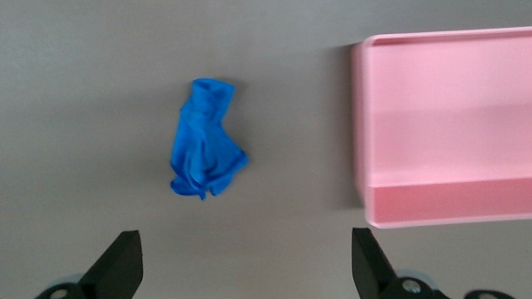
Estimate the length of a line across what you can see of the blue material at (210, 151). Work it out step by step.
Physical size ≈ 17.0 cm
Edge pixels: (201, 198), (224, 83)
Apparent size = √((224 − 201)² + (198 − 83)²) = 117 px
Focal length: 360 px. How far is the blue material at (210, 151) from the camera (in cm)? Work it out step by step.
Distance = focal length × physical size / apparent size = 360 × 17.0 / 117 = 52.3 cm
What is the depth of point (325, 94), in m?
0.509
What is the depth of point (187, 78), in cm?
50.6
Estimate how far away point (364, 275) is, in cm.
12.9
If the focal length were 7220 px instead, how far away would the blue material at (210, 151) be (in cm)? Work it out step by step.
Distance = focal length × physical size / apparent size = 7220 × 17.0 / 117 = 1049.1 cm
